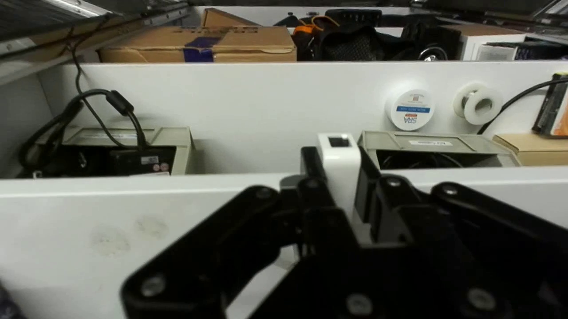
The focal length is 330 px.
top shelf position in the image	<248, 86>
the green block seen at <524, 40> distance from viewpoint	Not in frame
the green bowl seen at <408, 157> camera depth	Not in view
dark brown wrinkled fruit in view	False
